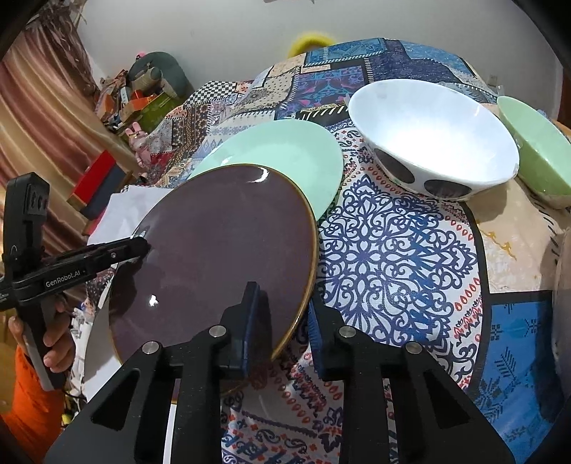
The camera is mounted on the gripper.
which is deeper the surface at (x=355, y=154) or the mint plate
The mint plate.
